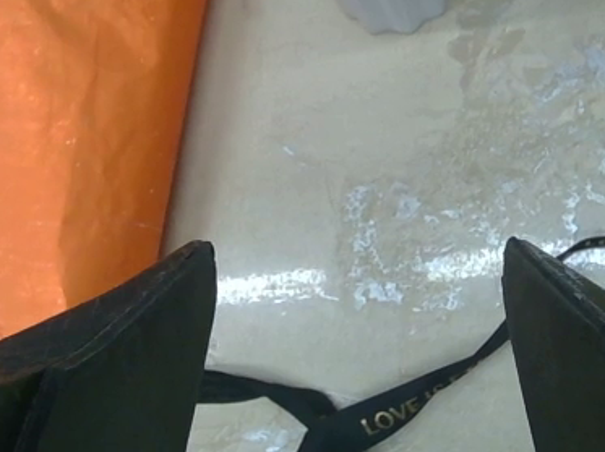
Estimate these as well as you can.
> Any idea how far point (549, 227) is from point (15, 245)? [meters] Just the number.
0.306
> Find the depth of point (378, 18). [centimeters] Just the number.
38.7
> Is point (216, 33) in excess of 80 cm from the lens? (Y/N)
N
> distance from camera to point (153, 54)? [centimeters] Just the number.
39.7
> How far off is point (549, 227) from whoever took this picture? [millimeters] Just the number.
354
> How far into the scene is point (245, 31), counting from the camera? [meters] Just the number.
0.445
